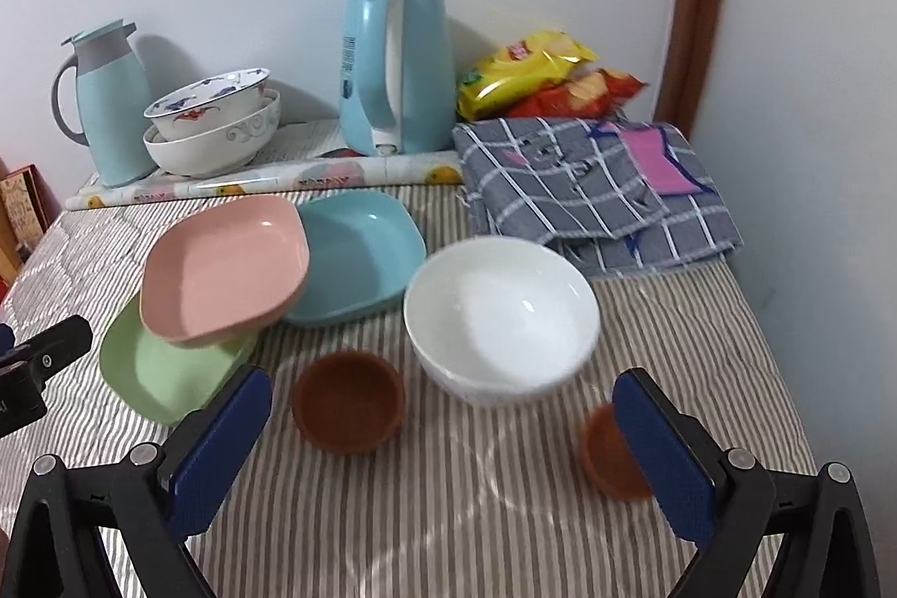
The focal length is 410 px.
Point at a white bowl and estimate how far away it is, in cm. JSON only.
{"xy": [501, 318], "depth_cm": 29.3}
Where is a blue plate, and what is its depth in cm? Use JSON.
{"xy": [359, 259], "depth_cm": 35.7}
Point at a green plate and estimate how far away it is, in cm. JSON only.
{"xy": [170, 365], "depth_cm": 27.3}
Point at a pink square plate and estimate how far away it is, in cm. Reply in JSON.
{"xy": [226, 265], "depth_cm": 30.7}
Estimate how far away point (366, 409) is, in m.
0.252
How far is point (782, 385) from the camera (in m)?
0.251
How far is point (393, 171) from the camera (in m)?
0.424
